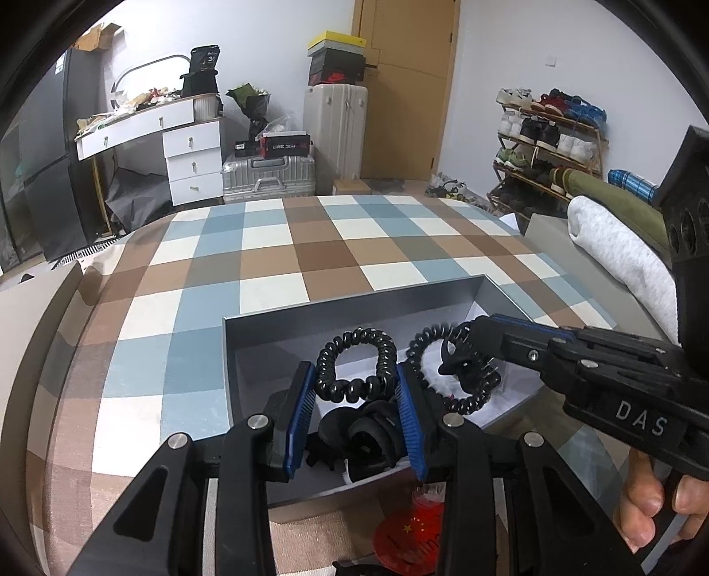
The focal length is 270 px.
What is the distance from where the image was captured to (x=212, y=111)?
3.550 ft

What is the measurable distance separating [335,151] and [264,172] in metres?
0.464

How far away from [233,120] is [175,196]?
2.192 ft

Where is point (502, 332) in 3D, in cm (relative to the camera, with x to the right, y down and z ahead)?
(7.1, 1.4, 11.6)

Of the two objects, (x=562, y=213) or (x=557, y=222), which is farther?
(x=562, y=213)

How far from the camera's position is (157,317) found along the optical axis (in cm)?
20.8

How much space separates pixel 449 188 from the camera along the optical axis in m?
1.885

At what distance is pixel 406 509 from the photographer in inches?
4.59

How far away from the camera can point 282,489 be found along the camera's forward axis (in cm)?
12.0

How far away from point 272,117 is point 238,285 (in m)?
1.815

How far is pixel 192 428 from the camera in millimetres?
141

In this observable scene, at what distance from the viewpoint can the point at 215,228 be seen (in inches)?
13.72

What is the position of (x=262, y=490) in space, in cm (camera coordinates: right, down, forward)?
(-2.4, 4.8, 5.5)

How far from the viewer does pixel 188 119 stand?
3.283 feet

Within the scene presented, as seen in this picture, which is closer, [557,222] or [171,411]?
[171,411]

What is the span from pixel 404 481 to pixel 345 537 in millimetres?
48

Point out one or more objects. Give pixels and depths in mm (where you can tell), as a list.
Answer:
- grey box (354, 316): 165 mm
- checked bedspread (275, 247): 316 mm
- black spiral hair tie (356, 363)

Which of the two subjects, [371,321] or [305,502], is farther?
[371,321]
